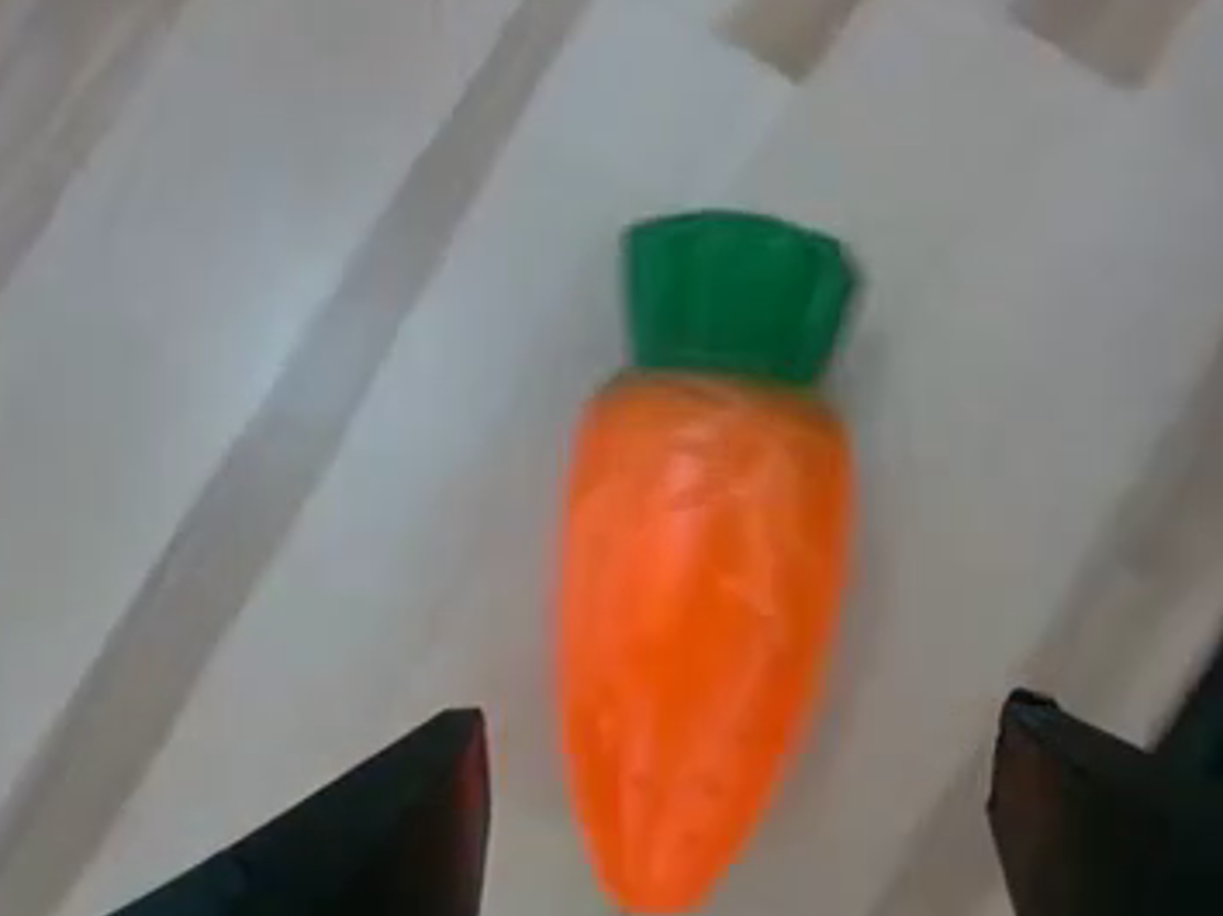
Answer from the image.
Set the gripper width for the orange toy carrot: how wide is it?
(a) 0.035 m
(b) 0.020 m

a

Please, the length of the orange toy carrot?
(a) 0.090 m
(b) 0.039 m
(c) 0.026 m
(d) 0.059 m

a

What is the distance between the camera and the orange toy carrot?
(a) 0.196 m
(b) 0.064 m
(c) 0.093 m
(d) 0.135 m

d

